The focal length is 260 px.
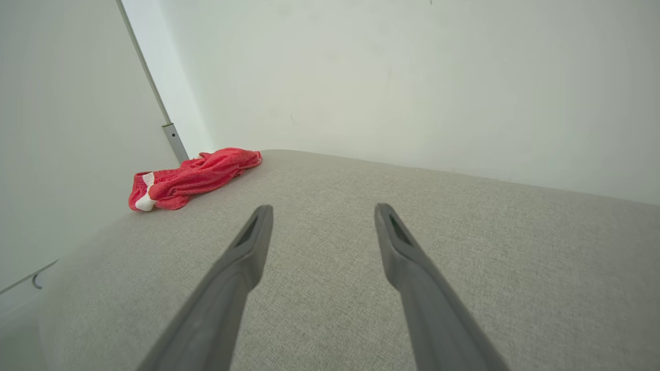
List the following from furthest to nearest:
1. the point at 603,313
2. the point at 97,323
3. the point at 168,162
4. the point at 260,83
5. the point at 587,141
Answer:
1. the point at 168,162
2. the point at 260,83
3. the point at 587,141
4. the point at 97,323
5. the point at 603,313

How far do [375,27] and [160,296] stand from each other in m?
0.57

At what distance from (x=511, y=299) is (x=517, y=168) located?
383 millimetres

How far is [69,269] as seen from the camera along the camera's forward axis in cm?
34.4

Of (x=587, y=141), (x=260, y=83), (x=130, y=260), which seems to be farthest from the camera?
(x=260, y=83)

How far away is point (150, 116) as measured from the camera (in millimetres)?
1004

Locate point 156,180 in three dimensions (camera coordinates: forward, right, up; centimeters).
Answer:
(44.2, -30.0, 0.8)

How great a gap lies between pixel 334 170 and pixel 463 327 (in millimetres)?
375

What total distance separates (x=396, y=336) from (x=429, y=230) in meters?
0.12

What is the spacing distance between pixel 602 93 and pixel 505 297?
390 mm

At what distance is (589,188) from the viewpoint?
0.41 meters

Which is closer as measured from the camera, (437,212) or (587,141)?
(437,212)

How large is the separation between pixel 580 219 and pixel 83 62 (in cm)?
128.7

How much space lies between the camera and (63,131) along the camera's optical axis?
32.24 inches

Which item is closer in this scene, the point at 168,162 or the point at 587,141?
the point at 587,141

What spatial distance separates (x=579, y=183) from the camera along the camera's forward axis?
42.0cm

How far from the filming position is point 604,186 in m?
0.40

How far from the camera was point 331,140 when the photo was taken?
719 mm

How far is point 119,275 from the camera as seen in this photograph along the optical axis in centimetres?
30.1

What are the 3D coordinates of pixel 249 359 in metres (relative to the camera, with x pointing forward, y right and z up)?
(0.179, -0.060, -0.129)

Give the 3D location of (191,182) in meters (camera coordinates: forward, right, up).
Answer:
(0.418, -0.226, 0.004)

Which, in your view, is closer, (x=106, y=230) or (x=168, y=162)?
(x=106, y=230)

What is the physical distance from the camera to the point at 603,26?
1.096 ft
